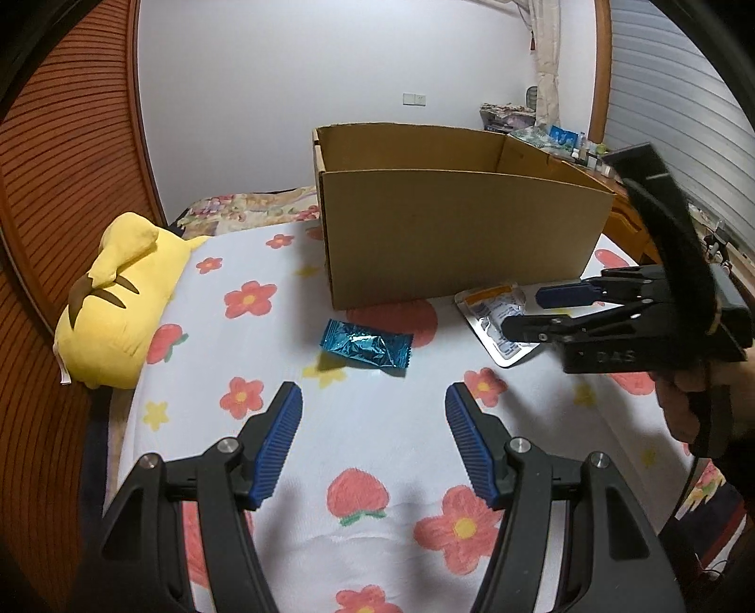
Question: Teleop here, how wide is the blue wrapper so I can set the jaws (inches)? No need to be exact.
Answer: 1 in

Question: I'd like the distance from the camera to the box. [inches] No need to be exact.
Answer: 9 in

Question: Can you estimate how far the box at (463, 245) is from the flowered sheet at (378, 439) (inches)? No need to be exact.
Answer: 6 in

